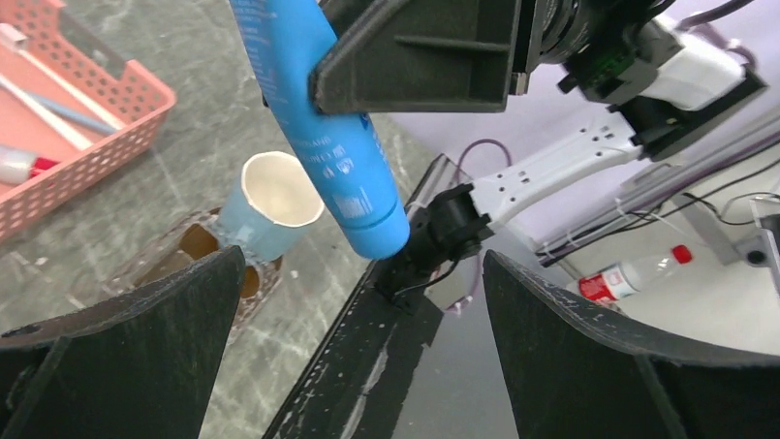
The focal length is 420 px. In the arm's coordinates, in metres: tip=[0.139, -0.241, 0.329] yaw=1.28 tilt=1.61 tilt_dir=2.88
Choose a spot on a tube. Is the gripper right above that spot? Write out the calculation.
Tube: pixel (287, 32)
Going straight down, the gripper lands at: (162, 438)
Error right in the image ≈ -0.055 m (measured in the arm's xy plane; from this camera angle, the point appears right of the landing spot)
Error up in the image ≈ 0.030 m
Image right, in the arm's axes = (cos(yaw), sin(yaw)) = (cos(1.28), sin(1.28)) = (0.287, 0.958)
Image up, in the arm's axes = (-sin(yaw), cos(yaw)) = (-0.958, 0.287)
Move = error right × image right + error up × image up = -0.055 × (0.287, 0.958) + 0.030 × (-0.958, 0.287) = (-0.045, -0.044) m
Goal = tip + move = (0.139, -0.241) + (-0.045, -0.044) = (0.094, -0.285) m
Distance to move = √((-0.045)² + (-0.044)²) = 0.063 m
Lined up (within 0.02 m)? 0.063 ≥ 0.02, so no
